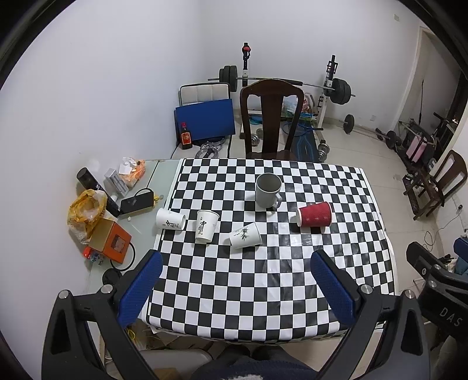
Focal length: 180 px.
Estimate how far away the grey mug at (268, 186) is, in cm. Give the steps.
True size ≈ 12.5 cm
Edges: (268, 173), (268, 207)
Size in pixels = 207 - 173 = 34 px
Distance from the camera = focal length * true size / size in pixels = 180 * 12.5 / 34 = 66.2 cm
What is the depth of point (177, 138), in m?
1.398
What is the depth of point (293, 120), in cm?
118.2
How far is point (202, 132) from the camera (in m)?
1.377
